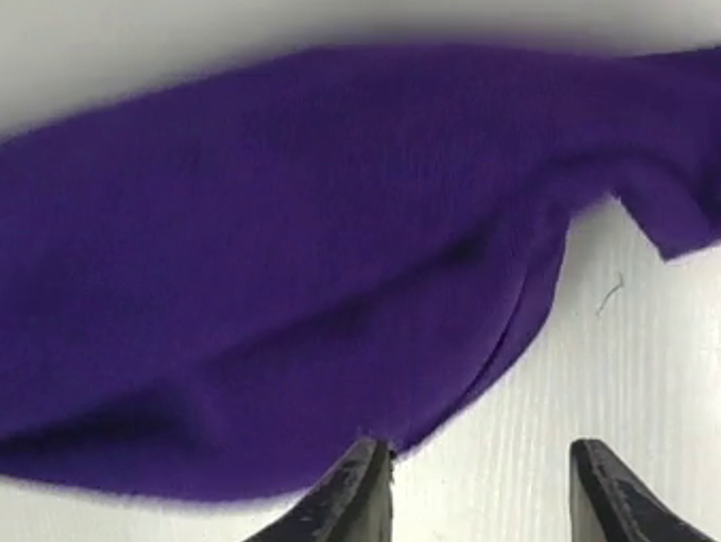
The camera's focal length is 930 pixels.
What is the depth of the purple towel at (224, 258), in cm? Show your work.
True span ≈ 14.0 cm
Edges: (177, 85), (287, 489)
Apparent span = √((287 - 177)² + (489 - 85)²) = 419 px
Distance = focal length × true span / apparent span = 930 × 14.0 / 419 = 31.1 cm
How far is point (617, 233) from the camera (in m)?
0.303
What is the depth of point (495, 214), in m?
0.289
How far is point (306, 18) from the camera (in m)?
0.300
